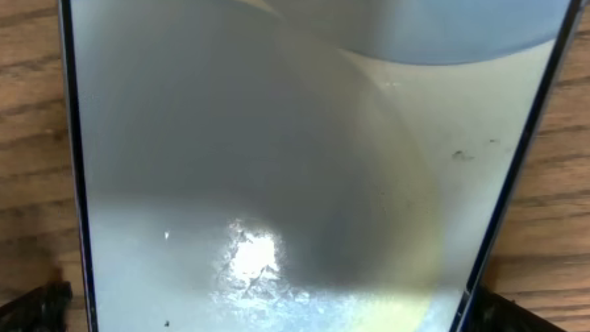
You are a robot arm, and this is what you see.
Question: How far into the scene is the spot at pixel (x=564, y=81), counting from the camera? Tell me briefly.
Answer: Its depth is about 7.7 centimeters.

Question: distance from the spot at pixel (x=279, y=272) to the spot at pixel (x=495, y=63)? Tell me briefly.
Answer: roughly 5.6 centimeters

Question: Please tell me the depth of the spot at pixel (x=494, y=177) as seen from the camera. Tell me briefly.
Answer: Its depth is about 8.3 centimeters.

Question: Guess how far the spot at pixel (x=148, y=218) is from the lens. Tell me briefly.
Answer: 8.3 centimeters or so.

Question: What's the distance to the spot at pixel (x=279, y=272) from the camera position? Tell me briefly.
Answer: Estimated at 8.9 centimeters.

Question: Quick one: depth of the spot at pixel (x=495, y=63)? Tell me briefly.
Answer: 7.4 centimeters or so.

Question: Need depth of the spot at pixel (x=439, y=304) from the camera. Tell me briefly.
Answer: 9.5 centimeters.

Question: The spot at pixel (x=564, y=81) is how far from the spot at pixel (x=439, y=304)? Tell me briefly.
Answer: Estimated: 5.1 centimeters.

